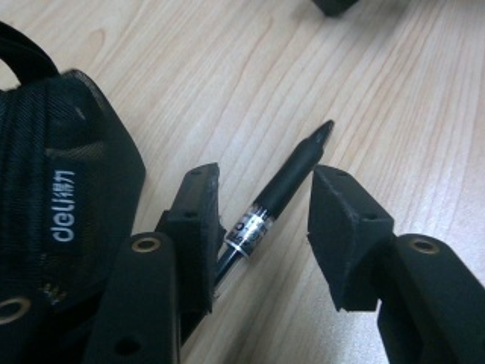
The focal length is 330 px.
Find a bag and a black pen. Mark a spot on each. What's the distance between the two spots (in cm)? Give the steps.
Bag: at (56, 178), depth ≈ 8.0 cm
Black pen: at (247, 232), depth ≈ 12.8 cm
Gap in the image plane ≈ 5.3 cm
Depth gap = 12.8 - 8.0 = 4.8 cm
Straight-line distance = sqrt(gap in the image plane^2 + depth gap^2) = sqrt(5.3^2 + 4.8^2) = 7.2 cm
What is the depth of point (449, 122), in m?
0.15
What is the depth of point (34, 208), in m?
0.07
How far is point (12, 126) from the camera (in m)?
0.09
